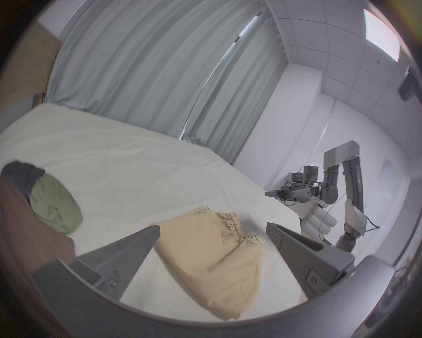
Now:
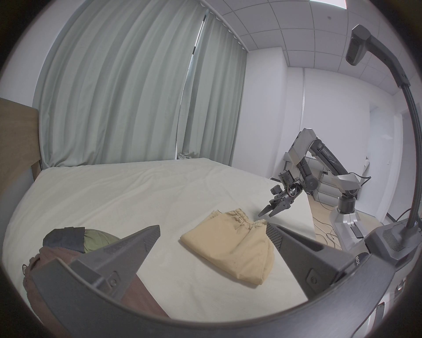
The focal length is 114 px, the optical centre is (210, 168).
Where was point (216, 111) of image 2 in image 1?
[237, 107]
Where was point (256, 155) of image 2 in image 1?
[260, 165]
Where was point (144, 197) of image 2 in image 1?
[128, 162]
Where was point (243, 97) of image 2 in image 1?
[267, 104]
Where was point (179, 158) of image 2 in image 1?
[183, 139]
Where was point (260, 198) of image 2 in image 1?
[256, 210]
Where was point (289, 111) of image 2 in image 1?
[307, 134]
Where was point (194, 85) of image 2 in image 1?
[225, 73]
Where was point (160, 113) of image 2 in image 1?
[180, 86]
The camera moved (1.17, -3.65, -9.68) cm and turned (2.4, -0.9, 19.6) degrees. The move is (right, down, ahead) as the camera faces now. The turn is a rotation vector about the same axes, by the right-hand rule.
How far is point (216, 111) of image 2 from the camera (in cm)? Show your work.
Match in image 1: (237, 107)
Lens distortion: too large to triangulate
Depth: about 172.6 cm
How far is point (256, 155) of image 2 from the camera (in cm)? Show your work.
Match in image 1: (260, 165)
Lens distortion: small
With the camera's turn undone = (260, 165) rotated by (-2.4, 0.9, -19.6) degrees = (259, 153)
Disparity in x = 259 - 256 = 3 px, too small to triangulate
Depth: about 214.4 cm
